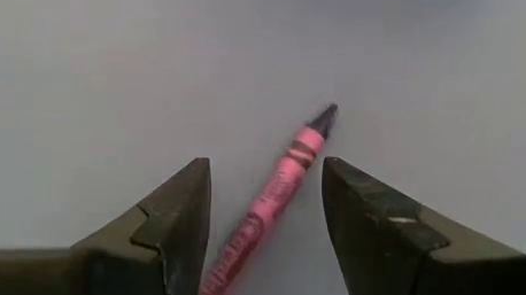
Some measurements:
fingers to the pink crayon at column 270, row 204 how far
approximately 0.009 m
